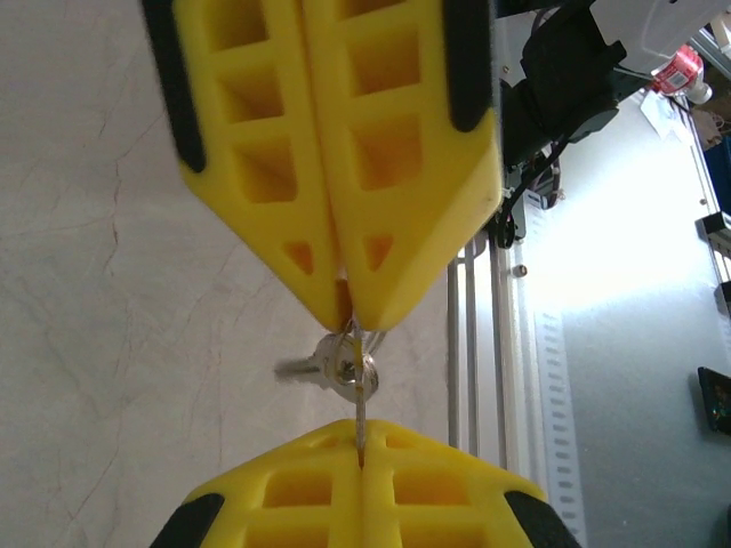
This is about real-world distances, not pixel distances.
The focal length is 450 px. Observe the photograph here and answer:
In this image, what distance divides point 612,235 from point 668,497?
0.931 ft

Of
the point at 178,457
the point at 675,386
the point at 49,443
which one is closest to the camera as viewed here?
the point at 49,443

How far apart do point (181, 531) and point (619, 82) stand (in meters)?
0.383

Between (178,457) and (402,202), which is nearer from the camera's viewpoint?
(402,202)

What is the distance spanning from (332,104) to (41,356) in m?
0.212

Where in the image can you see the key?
(360,402)

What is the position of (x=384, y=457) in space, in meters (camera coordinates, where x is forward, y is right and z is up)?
(0.073, 0.004, -0.030)

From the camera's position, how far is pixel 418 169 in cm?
7.6

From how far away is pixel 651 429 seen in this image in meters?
0.447

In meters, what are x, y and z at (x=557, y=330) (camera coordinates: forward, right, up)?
(0.419, 0.187, -0.052)

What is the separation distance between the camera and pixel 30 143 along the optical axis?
9.27 inches

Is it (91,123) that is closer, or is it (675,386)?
(91,123)

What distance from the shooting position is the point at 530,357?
15.14 inches

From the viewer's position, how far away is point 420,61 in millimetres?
61

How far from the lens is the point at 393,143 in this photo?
0.232 ft

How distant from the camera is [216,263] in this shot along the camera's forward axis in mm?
268

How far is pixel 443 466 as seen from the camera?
7.0cm

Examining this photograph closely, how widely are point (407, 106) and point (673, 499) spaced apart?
52.7cm
